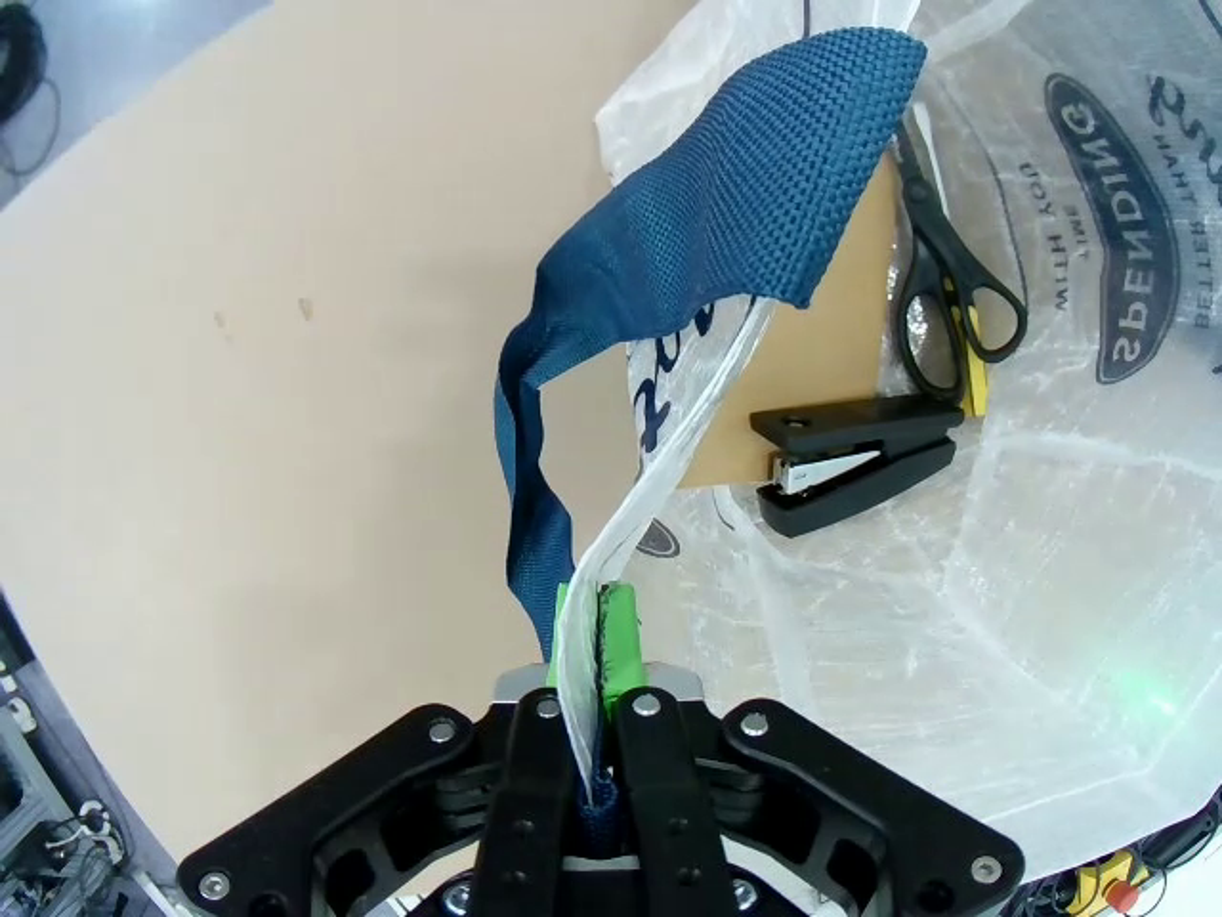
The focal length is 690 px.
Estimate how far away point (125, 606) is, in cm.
40.0
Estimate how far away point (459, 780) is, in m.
0.101
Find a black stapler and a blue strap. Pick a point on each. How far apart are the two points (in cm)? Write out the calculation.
Black stapler: at (854, 453), depth ≈ 31.9 cm
Blue strap: at (745, 161), depth ≈ 10.6 cm
Difference across the image ≈ 10.5 cm
Depth difference = 31.9 − 10.6 = 21.3 cm
Total distance = √(difference across the image² + depth difference²) = √(10.5² + 21.3²) = 23.7 cm
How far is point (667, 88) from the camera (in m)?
0.320
